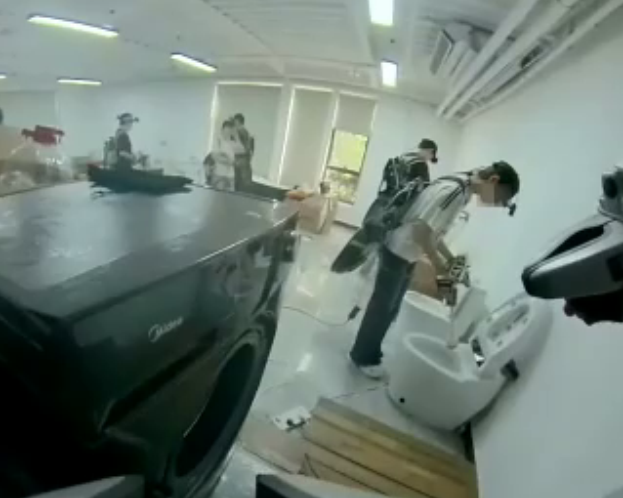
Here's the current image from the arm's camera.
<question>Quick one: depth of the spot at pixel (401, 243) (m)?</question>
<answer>1.79</answer>
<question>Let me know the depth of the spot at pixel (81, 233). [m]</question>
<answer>0.28</answer>
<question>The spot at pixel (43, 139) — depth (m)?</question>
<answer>0.67</answer>
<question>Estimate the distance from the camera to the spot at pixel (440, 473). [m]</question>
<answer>1.24</answer>
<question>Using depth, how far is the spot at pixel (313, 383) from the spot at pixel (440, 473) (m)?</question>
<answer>0.86</answer>
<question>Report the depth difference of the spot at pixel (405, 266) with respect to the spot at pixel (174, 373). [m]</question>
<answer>1.61</answer>
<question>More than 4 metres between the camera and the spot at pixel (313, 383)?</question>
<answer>Nope</answer>
